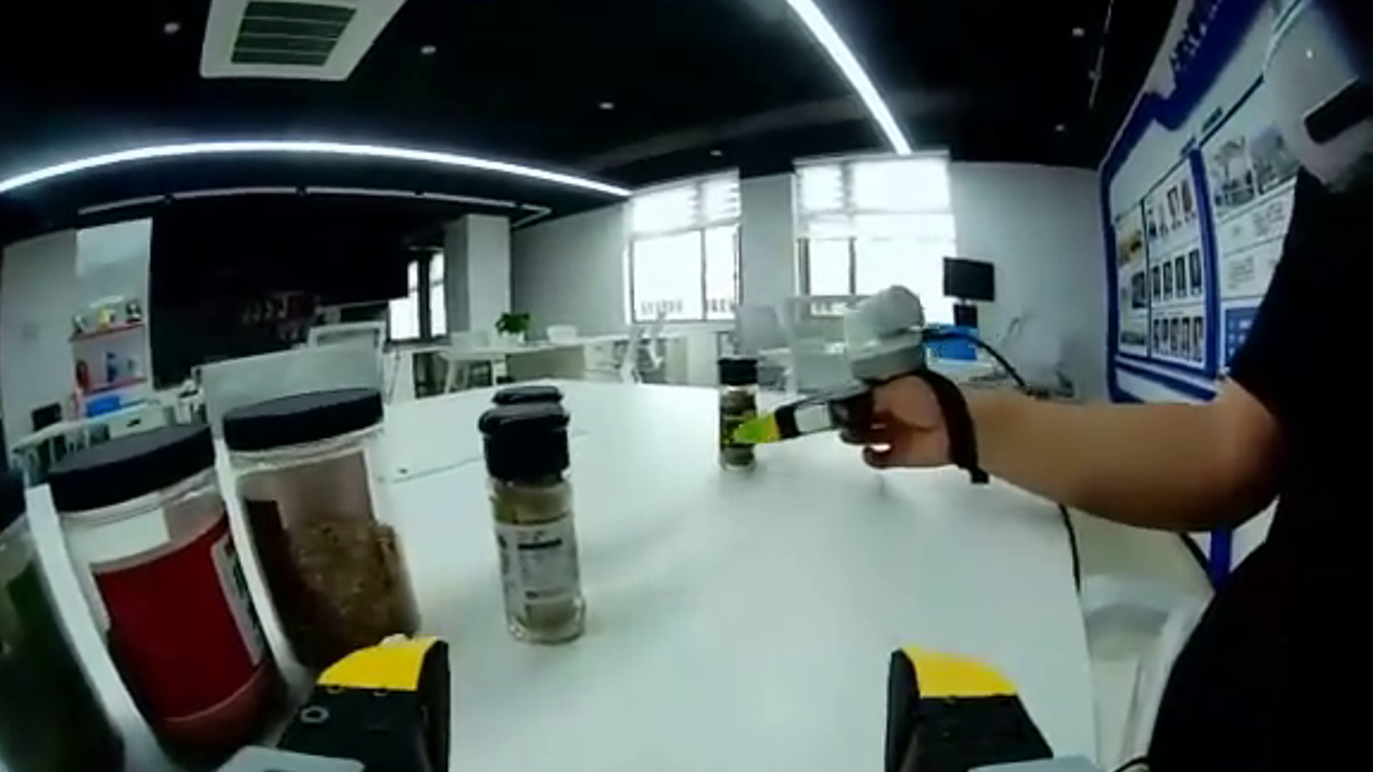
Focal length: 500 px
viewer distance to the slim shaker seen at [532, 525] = 8.0 in
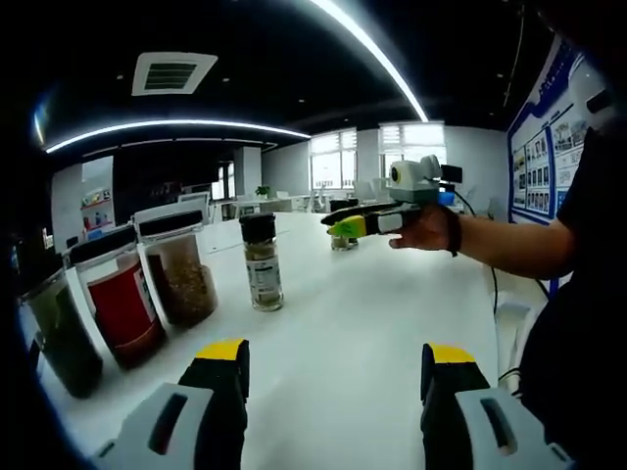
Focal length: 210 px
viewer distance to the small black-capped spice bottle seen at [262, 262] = 8.2 in
